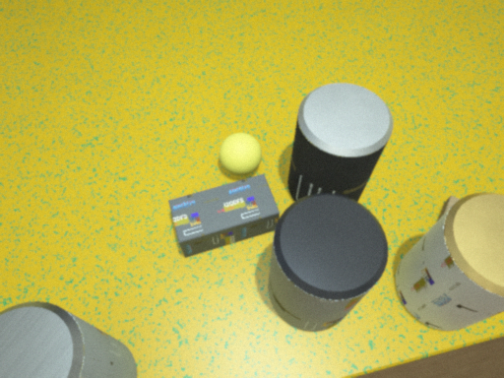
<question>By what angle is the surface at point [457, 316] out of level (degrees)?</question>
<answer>90°.</answer>
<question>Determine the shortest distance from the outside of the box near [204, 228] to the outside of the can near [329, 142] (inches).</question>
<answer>0.9 inches.</answer>
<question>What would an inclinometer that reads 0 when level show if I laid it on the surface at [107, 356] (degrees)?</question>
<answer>90°.</answer>
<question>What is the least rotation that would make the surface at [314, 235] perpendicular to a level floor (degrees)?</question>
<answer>90°.</answer>
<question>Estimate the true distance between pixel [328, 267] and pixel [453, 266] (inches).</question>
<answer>3.2 inches.</answer>
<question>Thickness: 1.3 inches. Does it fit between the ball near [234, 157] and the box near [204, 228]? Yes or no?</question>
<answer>No.</answer>
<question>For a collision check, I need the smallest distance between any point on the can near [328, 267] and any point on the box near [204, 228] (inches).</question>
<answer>1.0 inches.</answer>
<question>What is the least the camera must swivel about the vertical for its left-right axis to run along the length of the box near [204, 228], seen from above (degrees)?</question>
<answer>18°.</answer>
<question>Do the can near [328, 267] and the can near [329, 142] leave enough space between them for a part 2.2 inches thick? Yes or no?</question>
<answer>No.</answer>
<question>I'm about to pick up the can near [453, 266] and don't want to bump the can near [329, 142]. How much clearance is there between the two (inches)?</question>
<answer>2.5 inches.</answer>
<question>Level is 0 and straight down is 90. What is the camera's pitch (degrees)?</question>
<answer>60°.</answer>
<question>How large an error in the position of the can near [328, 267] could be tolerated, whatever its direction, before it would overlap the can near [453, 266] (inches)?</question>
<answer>1.5 inches.</answer>
